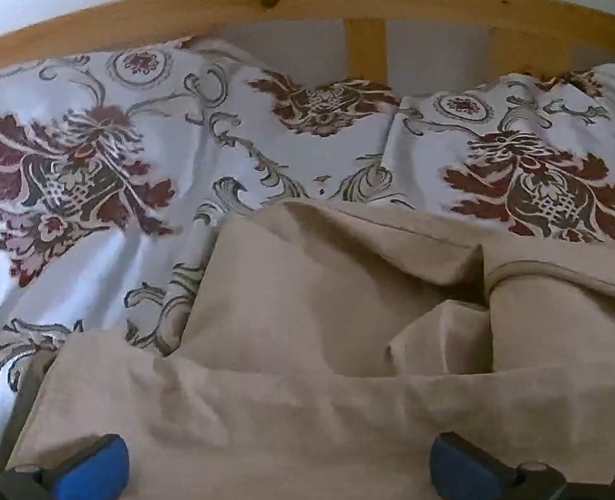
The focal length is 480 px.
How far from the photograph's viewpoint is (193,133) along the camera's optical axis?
37.5cm

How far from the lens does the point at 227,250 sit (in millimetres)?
242

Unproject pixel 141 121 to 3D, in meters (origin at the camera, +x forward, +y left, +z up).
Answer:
(0.365, 0.134, 0.110)

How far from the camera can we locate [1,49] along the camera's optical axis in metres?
0.451

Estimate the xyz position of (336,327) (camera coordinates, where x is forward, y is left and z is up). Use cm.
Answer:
(19.6, -1.2, -3.2)

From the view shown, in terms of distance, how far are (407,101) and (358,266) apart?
1.063ft

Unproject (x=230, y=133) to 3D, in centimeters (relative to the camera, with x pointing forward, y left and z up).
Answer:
(40.3, 6.6, 10.3)

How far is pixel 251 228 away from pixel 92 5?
45.4 centimetres

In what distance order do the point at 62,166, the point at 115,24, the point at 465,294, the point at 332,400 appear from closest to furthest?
the point at 332,400 → the point at 465,294 → the point at 62,166 → the point at 115,24

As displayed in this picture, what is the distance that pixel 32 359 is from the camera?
0.532ft

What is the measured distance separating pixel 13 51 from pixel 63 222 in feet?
1.213

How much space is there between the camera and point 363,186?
1.091ft

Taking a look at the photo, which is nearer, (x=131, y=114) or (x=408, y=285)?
(x=408, y=285)

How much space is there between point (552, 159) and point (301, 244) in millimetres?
240

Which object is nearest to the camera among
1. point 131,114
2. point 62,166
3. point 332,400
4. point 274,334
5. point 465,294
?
point 332,400

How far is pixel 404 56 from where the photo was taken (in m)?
0.528

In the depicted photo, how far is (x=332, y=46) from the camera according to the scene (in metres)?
0.517

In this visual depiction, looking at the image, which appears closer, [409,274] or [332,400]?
[332,400]

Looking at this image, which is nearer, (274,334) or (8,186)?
(274,334)

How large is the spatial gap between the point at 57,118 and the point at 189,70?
0.150 m

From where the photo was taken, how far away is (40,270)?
0.219 meters

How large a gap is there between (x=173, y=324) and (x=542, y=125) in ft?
1.262

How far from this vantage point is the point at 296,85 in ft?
1.659
